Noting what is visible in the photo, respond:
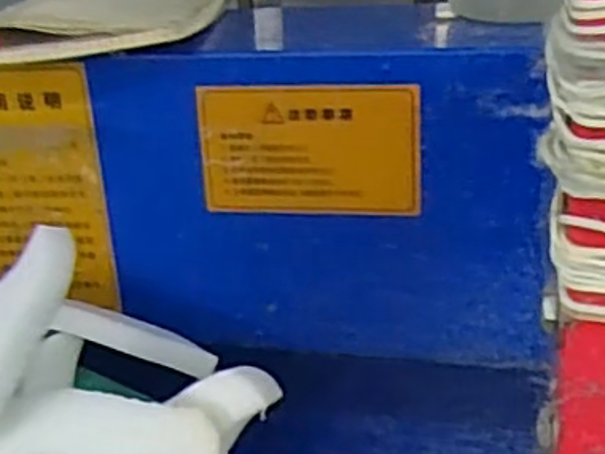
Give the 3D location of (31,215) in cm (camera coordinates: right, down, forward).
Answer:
(-13.6, -0.6, 45.0)

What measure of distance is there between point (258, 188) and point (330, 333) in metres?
0.077

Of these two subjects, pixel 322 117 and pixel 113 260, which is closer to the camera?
pixel 322 117

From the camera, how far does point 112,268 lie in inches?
17.76

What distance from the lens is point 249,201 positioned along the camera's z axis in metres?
0.422

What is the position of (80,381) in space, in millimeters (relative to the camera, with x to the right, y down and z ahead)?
(-104, 72, 421)

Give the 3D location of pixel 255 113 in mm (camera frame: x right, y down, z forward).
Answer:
(-21, -50, 401)

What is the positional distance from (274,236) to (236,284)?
0.100ft

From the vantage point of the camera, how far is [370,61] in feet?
1.350

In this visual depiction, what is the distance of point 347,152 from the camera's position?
0.402 m

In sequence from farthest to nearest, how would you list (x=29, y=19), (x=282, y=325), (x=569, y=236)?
(x=282, y=325)
(x=29, y=19)
(x=569, y=236)

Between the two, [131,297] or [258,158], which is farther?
[131,297]

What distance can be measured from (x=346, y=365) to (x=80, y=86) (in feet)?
0.888

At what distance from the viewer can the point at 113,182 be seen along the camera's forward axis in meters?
0.430

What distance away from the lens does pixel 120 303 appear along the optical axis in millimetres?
456

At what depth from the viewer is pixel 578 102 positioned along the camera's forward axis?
0.612 feet

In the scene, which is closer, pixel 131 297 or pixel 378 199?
pixel 378 199

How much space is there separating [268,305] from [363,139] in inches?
3.66

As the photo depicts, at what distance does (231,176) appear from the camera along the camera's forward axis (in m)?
0.417

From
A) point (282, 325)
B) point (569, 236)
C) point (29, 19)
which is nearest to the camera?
point (569, 236)

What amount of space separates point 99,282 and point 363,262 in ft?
0.440

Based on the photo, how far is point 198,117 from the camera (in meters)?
0.410

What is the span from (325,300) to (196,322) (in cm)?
6.6
